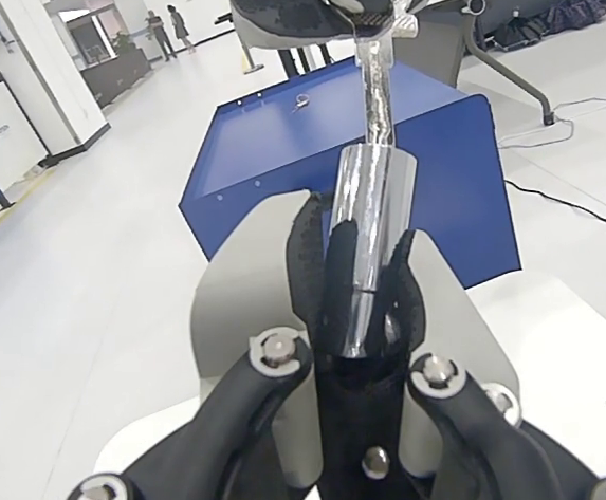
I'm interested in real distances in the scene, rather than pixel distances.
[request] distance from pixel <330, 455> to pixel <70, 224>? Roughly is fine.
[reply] about 14 feet
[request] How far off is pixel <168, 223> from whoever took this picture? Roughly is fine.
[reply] about 10 feet
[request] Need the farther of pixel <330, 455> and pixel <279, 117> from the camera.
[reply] pixel <279, 117>
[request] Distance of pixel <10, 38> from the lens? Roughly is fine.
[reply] about 18 feet
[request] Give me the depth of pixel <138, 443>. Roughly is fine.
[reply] about 2 feet
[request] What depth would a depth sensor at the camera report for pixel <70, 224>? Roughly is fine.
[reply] about 13 feet
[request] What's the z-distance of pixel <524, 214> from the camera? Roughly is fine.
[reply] about 6 feet
